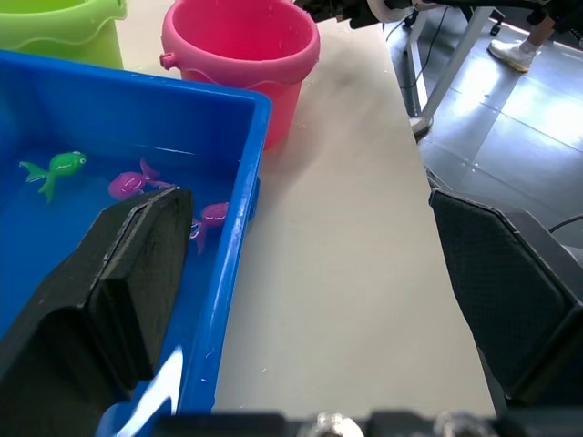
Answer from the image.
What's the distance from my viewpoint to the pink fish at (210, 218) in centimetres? 23.8 centimetres
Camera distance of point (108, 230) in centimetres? 6.5 centimetres
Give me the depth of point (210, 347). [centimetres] 13.5 centimetres
